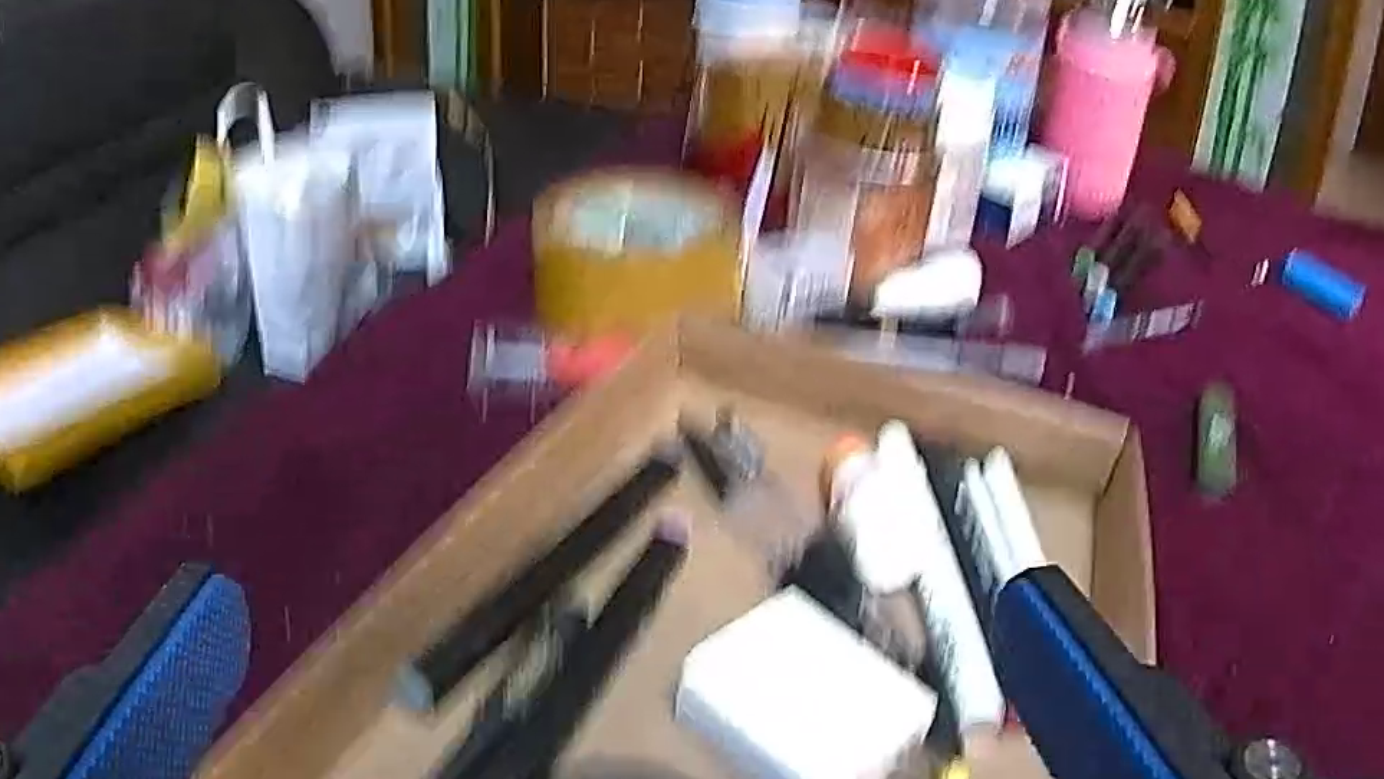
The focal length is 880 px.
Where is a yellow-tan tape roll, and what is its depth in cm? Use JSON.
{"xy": [638, 220], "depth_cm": 46.2}
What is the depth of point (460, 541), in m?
0.249
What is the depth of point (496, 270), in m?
0.485
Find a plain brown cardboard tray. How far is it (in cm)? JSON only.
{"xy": [311, 778], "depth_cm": 19.4}
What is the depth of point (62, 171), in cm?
96.4
